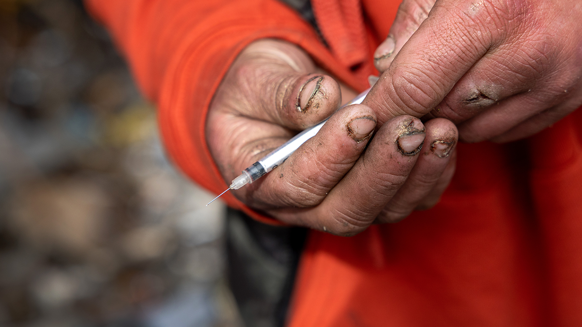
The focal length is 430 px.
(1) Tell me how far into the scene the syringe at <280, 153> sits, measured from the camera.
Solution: 172 millimeters.
